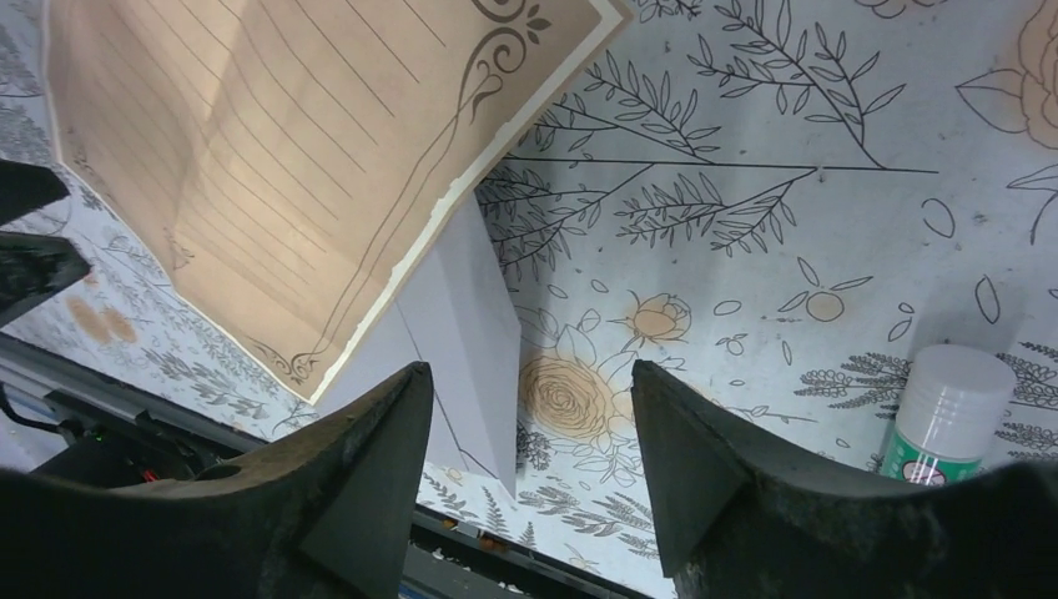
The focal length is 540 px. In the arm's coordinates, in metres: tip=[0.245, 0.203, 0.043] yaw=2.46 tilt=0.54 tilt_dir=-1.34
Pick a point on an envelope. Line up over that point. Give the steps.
Envelope: pixel (465, 313)
Spot straight below the gripper: (584, 301)
Gap right in the image: about -0.047 m
Gap up in the image: about -0.018 m
Image right, in the arm's axes = (cos(yaw), sin(yaw)) = (cos(2.46), sin(2.46)) = (-0.777, 0.630)
Image up, in the arm's axes = (-sin(yaw), cos(yaw)) = (-0.630, -0.777)
Move = gap right * image right + gap up * image up = -0.047 * (-0.777, 0.630) + (-0.018) * (-0.630, -0.777) = (0.048, -0.016) m
Goal = tip + move = (0.245, 0.203) + (0.048, -0.016) = (0.293, 0.187) m
Distance to move = sqrt(0.048^2 + (-0.016)^2) = 0.051 m
Lined up already (within 0.02 m)? 0.051 >= 0.02, so no
